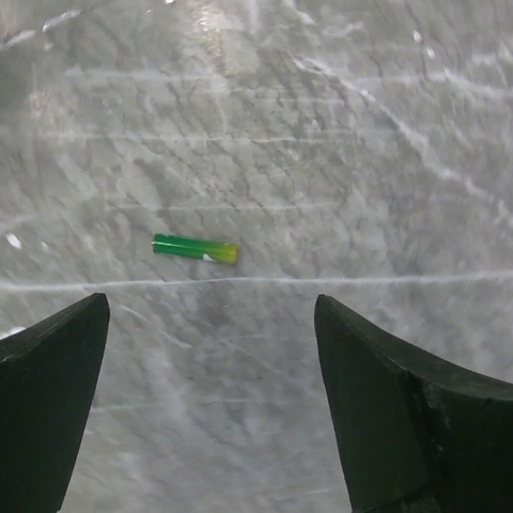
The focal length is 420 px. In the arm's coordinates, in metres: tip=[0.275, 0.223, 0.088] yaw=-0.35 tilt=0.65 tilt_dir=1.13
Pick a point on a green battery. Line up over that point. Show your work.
Green battery: at (167, 245)
Going straight down, the gripper lands at: (205, 259)
Offset right in the image ≈ -0.020 m
Offset up in the image ≈ 0.008 m
Image right, in the arm's axes = (cos(yaw), sin(yaw)) = (cos(-0.35), sin(-0.35)) = (0.939, -0.343)
Image up, in the arm's axes = (-sin(yaw), cos(yaw)) = (0.343, 0.939)
Move = offset right × image right + offset up × image up = -0.020 × (0.939, -0.343) + 0.008 × (0.343, 0.939) = (-0.016, 0.014) m
Goal = tip + move = (0.275, 0.223) + (-0.016, 0.014) = (0.259, 0.237) m
Distance to move = √((-0.016)² + 0.014²) = 0.021 m
Already lined up (within 0.02 m)? 0.021 ≥ 0.02, so no
